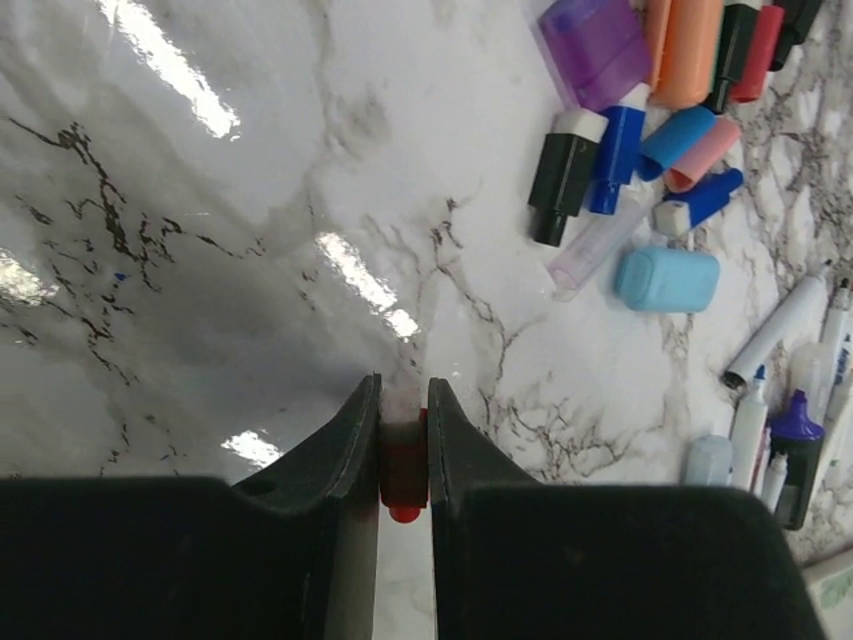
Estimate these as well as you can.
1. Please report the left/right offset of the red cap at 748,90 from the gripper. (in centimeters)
right 12.2
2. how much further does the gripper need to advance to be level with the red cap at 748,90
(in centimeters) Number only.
10.4
